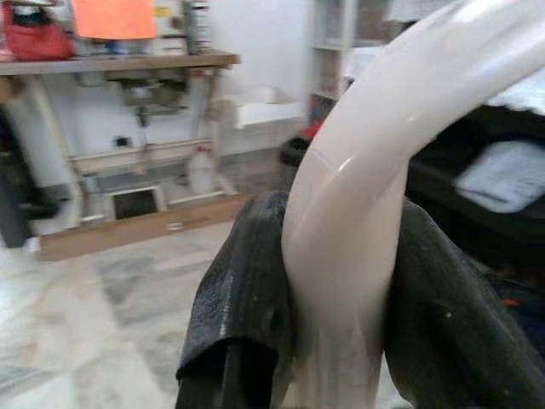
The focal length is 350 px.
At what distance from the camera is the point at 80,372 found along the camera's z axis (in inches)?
37.65

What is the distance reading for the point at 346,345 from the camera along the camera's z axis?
0.069 metres

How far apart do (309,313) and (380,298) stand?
0.045ft

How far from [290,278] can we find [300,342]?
0.014 metres

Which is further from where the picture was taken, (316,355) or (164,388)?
(164,388)

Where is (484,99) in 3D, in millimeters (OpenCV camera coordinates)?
(47, -22, 76)

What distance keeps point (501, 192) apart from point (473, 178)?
7.2cm

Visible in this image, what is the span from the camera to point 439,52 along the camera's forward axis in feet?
0.246

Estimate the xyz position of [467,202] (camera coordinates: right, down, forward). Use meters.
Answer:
(0.538, 0.009, 0.954)

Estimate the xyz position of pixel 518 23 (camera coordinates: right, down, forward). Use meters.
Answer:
(0.047, -0.034, 0.067)

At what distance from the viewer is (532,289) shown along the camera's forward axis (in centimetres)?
85.5

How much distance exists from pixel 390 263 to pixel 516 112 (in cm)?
103.5

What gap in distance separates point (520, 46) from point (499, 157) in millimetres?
985

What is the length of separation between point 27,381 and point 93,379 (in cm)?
17.5

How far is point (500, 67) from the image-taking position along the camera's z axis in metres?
0.070

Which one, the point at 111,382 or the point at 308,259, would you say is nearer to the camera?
the point at 308,259

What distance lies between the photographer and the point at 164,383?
0.929 metres

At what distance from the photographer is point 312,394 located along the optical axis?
73 millimetres

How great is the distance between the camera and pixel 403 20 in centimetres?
133.3

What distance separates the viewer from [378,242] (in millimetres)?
58

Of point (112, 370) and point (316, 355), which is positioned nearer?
point (316, 355)
